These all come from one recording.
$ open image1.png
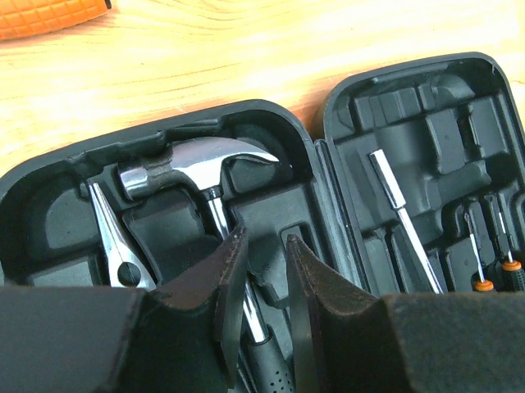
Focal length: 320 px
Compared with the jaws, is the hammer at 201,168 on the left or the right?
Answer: left
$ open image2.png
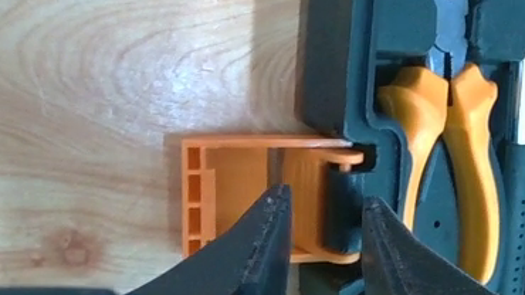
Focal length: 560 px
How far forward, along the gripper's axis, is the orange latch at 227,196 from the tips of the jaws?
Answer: 6 mm
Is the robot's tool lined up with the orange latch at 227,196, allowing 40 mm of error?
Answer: yes
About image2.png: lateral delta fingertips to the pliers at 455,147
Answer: right 43 mm
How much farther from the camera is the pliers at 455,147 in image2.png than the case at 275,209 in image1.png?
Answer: 24 mm
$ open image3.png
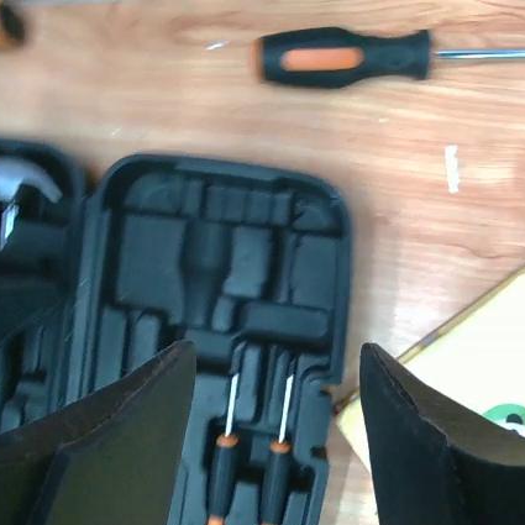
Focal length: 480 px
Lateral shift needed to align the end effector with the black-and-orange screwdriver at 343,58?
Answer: right 31 mm
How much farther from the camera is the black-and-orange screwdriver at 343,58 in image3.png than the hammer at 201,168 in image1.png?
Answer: 96 mm
